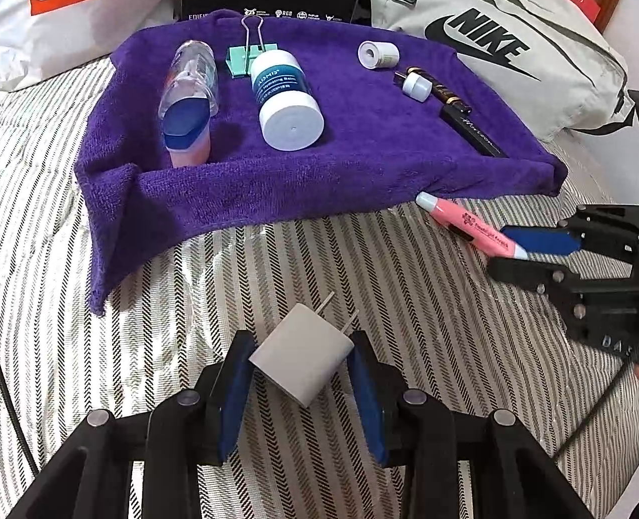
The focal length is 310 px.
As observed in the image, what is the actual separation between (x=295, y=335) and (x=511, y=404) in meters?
0.131

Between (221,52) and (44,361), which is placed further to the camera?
(221,52)

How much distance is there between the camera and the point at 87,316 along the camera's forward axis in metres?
0.112

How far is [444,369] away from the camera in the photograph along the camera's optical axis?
5.42 inches

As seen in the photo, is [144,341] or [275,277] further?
[275,277]

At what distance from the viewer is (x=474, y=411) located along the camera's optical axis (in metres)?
0.129

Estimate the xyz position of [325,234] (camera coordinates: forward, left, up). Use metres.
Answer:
(0.161, -0.003, 0.013)

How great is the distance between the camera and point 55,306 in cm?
10.9

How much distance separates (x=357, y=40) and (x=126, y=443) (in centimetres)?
35.0

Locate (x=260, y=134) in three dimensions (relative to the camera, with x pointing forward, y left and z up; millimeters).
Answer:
(181, 37, 80)

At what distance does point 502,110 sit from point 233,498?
353 millimetres

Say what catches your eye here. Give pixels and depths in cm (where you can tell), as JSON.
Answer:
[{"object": "small white roll", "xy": [377, 54], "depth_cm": 24.2}, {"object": "dark pen", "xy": [459, 117], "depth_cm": 23.2}, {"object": "clear bottle", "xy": [188, 103]}, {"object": "small cap", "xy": [415, 86], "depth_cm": 23.1}, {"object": "white plug charger", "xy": [299, 354], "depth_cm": 10.2}, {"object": "grey bag", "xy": [489, 37], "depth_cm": 24.5}]

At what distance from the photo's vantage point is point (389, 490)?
0.104 metres

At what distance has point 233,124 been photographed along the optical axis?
0.595 feet

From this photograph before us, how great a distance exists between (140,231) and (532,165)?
257mm

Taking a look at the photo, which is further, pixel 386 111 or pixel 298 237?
pixel 386 111

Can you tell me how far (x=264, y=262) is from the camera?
146mm

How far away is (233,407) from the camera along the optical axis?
0.260 feet
